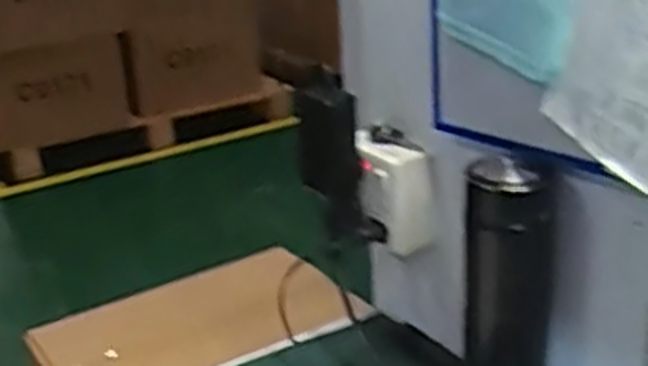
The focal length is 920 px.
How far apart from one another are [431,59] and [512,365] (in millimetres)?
246

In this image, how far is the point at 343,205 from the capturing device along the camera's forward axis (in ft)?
2.706

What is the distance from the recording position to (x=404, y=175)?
76.9cm

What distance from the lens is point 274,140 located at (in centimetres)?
287.9

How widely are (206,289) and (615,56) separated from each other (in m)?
0.749

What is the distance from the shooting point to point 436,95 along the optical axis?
74.0cm

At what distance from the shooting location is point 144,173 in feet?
9.537

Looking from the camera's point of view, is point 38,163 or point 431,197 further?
point 38,163

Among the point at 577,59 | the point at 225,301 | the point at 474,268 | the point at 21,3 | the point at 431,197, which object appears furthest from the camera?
the point at 21,3

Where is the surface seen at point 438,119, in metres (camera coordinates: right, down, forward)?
(0.091, -0.051, 0.737)

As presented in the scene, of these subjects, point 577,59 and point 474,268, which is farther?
point 474,268

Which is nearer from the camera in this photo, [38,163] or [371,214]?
[371,214]

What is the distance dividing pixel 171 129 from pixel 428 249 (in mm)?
2226

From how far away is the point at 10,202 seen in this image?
2683mm

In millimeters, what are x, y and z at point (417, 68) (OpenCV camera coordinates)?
(76, -93, 754)

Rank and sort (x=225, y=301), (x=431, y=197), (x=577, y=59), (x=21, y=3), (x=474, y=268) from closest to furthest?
(x=577, y=59)
(x=474, y=268)
(x=431, y=197)
(x=225, y=301)
(x=21, y=3)

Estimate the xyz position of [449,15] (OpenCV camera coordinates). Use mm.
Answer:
(95, -128, 704)

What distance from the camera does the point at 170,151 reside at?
9.636 feet

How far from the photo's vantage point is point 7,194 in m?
2.697

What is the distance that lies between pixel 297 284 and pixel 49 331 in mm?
317

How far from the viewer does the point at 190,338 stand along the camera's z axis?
44.99 inches

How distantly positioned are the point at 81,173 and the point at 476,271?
2292 millimetres

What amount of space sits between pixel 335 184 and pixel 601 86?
0.301 m
